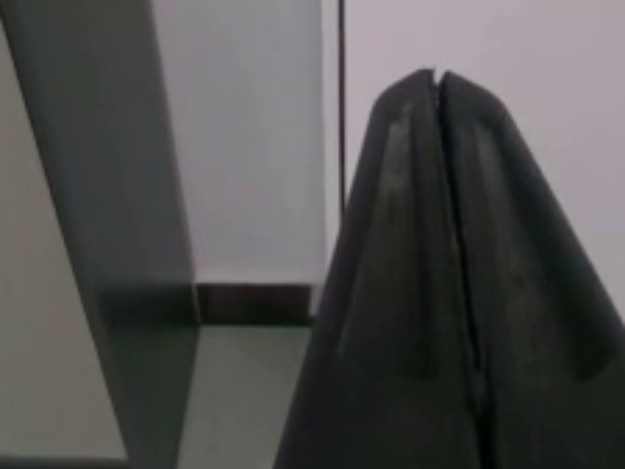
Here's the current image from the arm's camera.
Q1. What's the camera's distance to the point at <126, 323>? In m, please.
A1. Around 0.69 m.

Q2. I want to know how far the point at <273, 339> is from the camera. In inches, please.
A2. Approximately 39 in.

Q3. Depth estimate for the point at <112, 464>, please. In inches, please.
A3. 30 in or so.

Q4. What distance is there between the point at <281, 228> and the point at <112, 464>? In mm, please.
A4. Estimated: 277 mm.

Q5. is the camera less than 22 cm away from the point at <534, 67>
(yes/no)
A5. No.

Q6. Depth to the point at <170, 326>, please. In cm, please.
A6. 85 cm or so.

